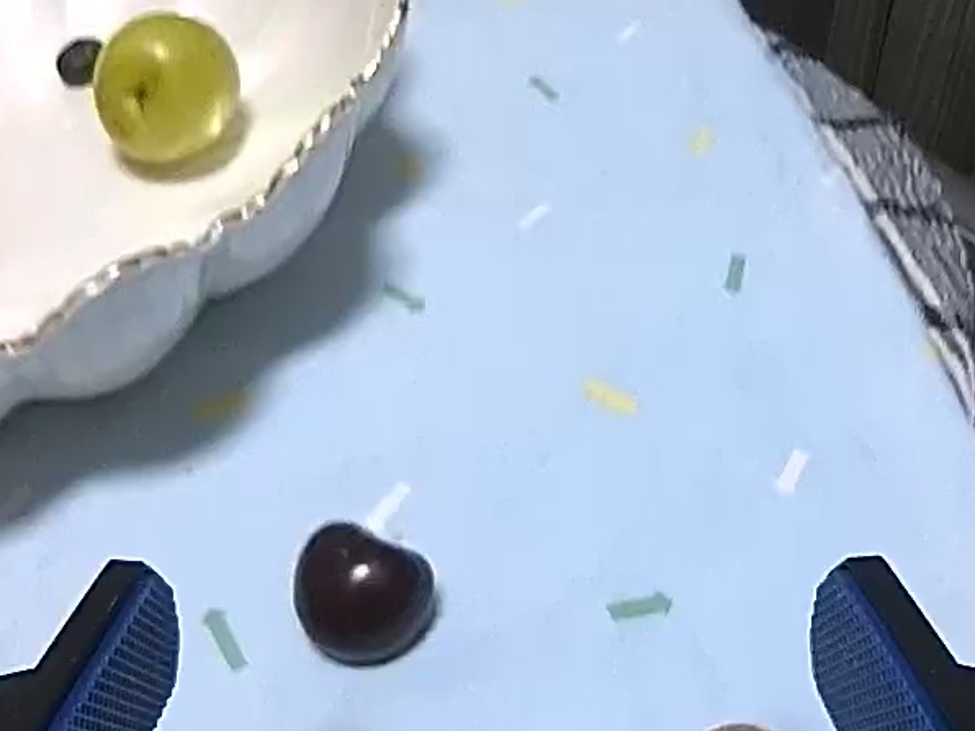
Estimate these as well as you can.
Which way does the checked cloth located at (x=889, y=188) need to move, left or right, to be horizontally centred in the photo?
left
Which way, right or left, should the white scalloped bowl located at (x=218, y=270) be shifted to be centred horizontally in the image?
right
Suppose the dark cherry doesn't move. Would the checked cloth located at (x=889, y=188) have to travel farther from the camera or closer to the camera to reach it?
closer
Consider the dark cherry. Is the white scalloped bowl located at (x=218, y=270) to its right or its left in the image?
left
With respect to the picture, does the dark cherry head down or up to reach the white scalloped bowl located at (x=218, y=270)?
up
